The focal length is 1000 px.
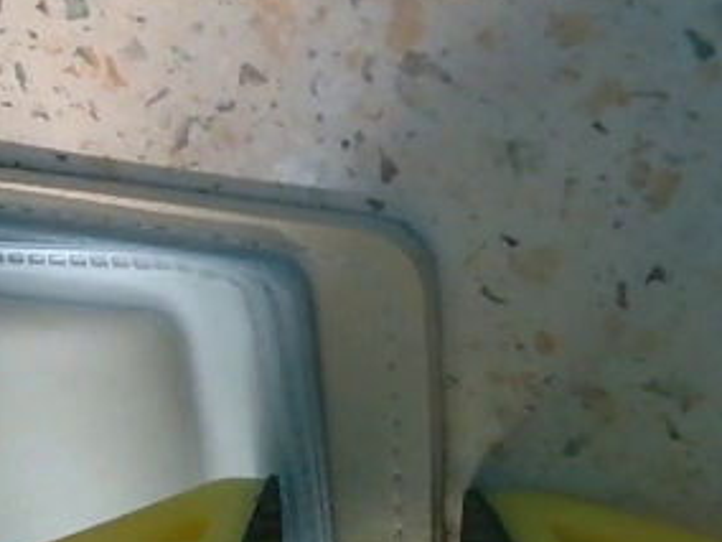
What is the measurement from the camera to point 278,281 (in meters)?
0.087

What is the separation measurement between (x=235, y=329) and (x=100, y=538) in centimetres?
2.1

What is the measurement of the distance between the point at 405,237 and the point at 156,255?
0.024 m

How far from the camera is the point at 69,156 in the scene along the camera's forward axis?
0.093m

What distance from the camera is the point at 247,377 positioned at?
0.307ft

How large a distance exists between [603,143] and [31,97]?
0.053 meters

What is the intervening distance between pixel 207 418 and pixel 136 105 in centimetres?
3.1

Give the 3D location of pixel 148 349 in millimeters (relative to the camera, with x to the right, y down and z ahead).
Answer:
(-20, 7, 96)

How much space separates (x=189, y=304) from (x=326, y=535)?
0.027m

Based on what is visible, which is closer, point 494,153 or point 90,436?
point 494,153

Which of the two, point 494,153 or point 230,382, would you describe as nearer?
point 494,153

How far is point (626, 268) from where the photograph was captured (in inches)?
2.94

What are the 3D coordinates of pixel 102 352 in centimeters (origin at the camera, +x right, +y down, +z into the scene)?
(-2.5, 0.8, 9.8)

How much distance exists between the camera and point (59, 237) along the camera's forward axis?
0.308ft

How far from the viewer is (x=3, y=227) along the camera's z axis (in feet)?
0.316

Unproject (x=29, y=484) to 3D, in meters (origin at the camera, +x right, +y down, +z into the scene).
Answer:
(-0.036, 0.023, 0.110)

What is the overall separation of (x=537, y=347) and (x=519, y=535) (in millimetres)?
15

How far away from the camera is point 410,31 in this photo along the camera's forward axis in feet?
0.238

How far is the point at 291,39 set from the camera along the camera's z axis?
0.253 ft

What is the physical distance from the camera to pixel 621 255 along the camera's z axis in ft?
0.244

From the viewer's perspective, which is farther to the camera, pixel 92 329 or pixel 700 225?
pixel 92 329
